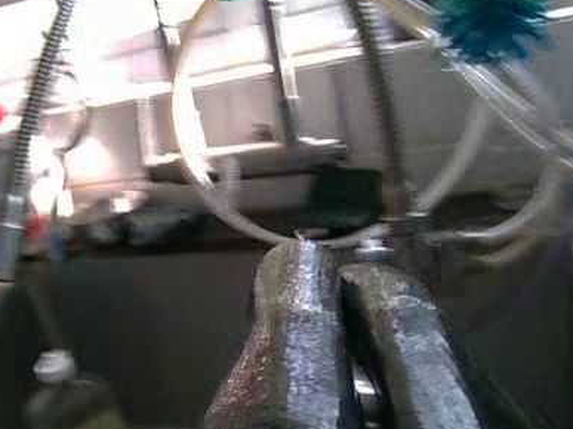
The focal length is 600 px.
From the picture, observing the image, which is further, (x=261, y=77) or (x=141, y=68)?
(x=141, y=68)

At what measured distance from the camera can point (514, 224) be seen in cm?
35.3

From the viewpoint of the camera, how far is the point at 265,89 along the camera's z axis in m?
0.51

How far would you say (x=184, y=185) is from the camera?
57.3cm

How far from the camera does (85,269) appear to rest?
1.984 feet

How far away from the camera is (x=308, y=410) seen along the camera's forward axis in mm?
57

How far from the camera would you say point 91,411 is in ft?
1.79

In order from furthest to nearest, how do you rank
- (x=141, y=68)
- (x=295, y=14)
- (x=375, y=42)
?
(x=141, y=68), (x=295, y=14), (x=375, y=42)

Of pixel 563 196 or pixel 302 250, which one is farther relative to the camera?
pixel 563 196

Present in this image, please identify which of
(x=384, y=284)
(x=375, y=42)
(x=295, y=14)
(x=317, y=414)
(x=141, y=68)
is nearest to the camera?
(x=317, y=414)

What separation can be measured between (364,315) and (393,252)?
28.4cm

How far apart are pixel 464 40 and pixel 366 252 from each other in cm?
12.8

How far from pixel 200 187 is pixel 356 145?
13.8 cm

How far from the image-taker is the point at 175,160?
0.54 meters

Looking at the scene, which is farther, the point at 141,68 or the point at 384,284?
the point at 141,68

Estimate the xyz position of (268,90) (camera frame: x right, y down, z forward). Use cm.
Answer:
(-1.4, -10.4, 50.6)

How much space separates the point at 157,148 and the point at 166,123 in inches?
1.01

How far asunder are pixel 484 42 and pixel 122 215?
1.275 ft

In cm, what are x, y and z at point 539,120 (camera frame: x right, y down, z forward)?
(15.0, -5.5, 36.2)

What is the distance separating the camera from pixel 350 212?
19.84 inches

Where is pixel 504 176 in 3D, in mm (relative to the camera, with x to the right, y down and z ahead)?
(166, -28, 463)

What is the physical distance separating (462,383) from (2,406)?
63.0 cm

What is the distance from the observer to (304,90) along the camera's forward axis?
1.650 feet
